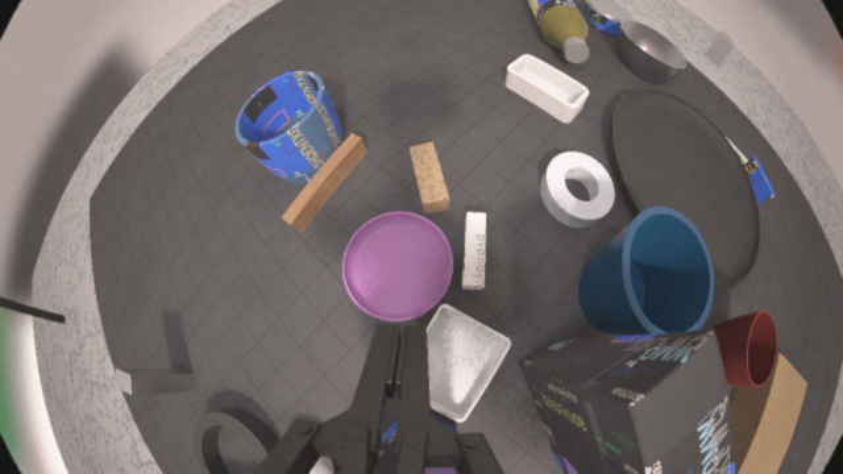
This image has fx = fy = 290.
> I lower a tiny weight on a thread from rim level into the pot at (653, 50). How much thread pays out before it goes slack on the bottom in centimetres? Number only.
4.3
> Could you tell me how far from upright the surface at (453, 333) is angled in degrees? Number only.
90
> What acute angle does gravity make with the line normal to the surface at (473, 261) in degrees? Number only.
0
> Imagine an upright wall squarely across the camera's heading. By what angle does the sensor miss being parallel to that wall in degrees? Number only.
70
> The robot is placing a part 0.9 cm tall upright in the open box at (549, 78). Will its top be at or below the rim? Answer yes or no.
Yes
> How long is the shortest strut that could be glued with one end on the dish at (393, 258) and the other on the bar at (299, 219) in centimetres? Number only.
4.8
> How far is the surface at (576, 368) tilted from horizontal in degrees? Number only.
90
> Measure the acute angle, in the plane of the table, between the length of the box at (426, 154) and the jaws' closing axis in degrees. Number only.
76
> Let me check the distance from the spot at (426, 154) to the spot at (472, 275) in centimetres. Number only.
10.2
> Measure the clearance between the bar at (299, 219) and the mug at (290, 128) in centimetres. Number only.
0.4
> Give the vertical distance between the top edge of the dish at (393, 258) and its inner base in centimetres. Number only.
0.9
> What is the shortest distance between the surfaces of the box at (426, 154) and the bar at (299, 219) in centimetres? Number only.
4.4
